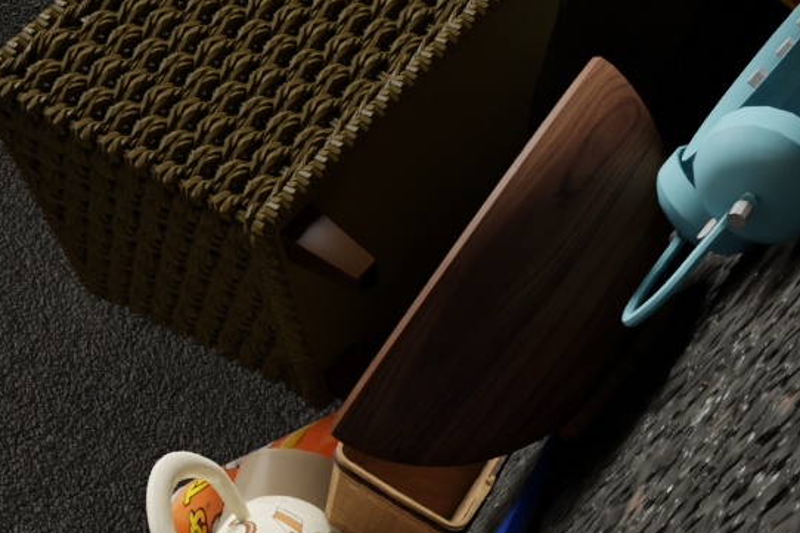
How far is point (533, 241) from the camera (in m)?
0.405
